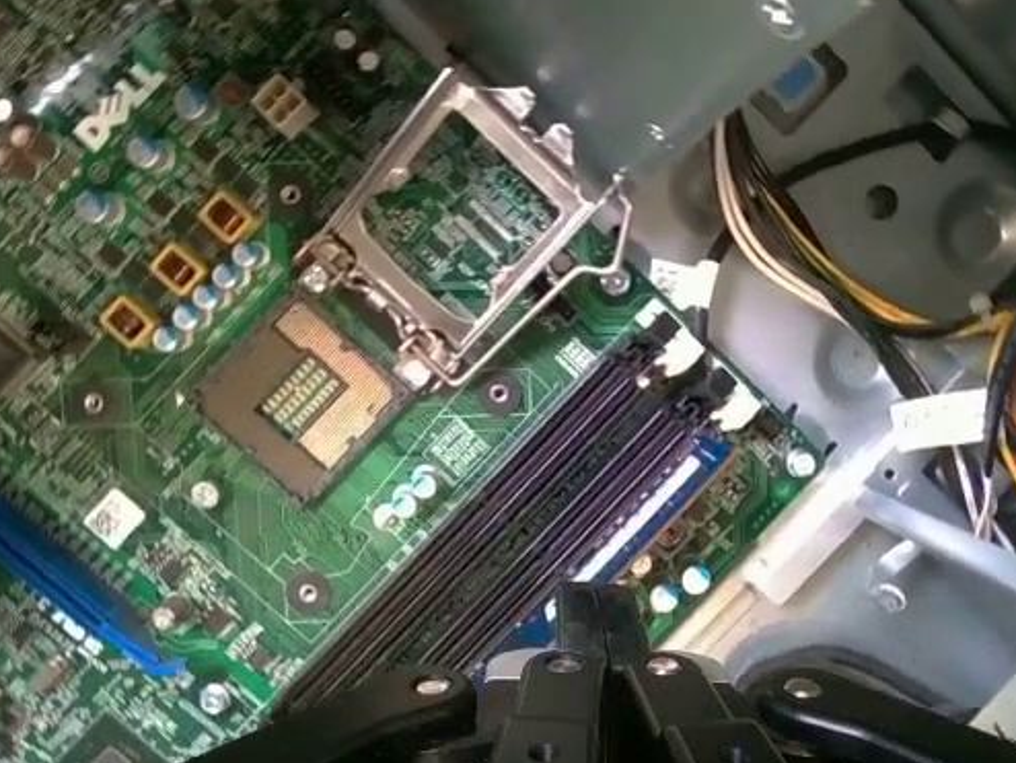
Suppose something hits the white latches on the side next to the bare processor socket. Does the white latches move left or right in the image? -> right
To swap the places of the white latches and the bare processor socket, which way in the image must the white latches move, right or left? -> left
